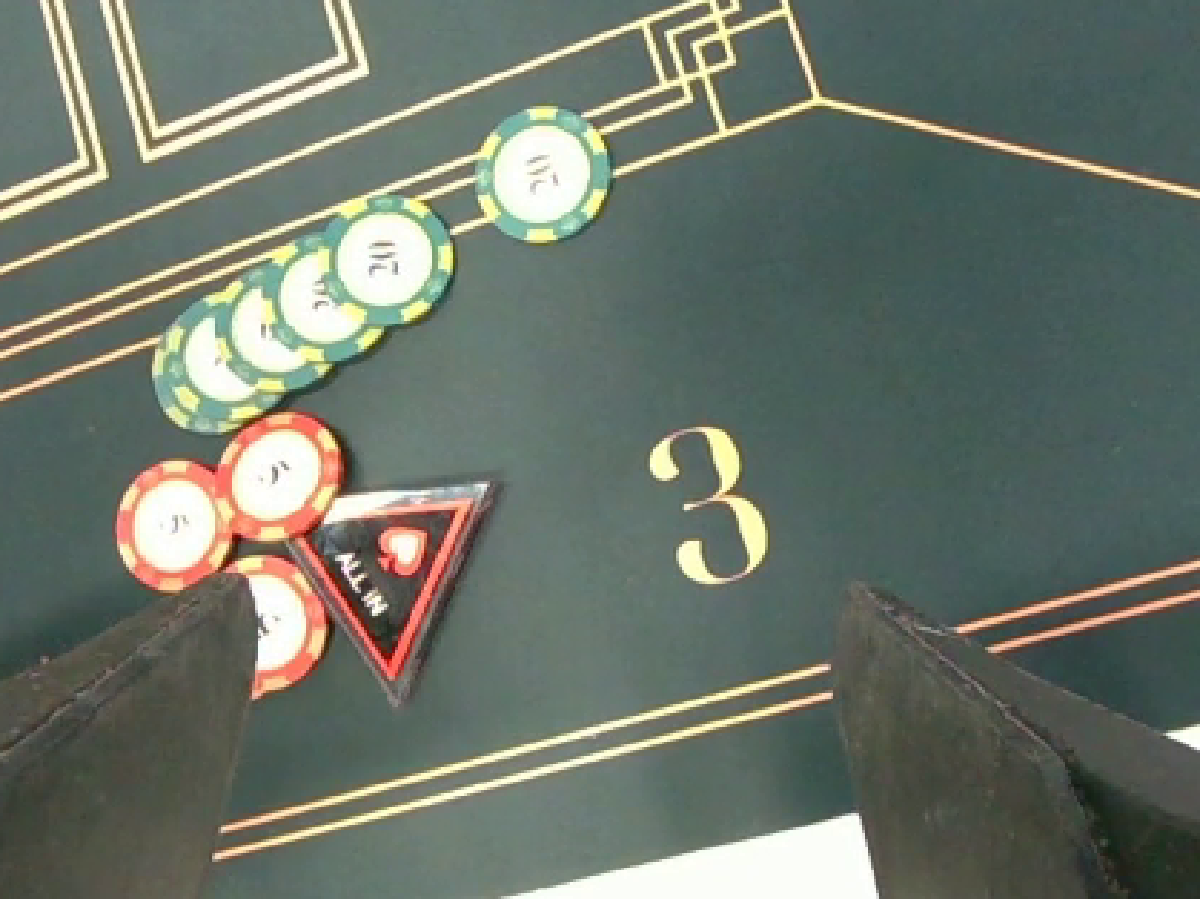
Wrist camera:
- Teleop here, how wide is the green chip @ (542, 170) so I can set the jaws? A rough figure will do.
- 40 millimetres
